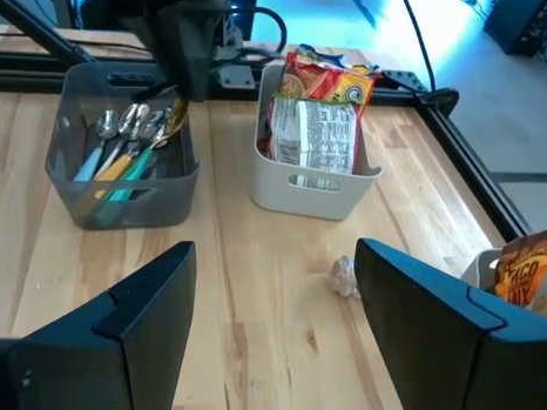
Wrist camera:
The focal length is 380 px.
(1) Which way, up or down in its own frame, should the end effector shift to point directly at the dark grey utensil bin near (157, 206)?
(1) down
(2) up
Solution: 1
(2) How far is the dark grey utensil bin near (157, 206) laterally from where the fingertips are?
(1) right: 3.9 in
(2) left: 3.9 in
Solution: 2
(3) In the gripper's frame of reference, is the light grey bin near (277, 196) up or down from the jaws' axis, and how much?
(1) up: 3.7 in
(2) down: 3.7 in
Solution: 2
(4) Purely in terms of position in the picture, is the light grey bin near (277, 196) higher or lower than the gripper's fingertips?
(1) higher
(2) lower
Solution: 1
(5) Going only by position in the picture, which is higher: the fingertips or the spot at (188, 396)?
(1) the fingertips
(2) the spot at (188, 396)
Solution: 1
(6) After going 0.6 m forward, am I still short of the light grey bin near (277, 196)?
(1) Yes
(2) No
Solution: 2
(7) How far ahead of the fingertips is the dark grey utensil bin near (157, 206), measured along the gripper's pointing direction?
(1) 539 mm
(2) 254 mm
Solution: 2
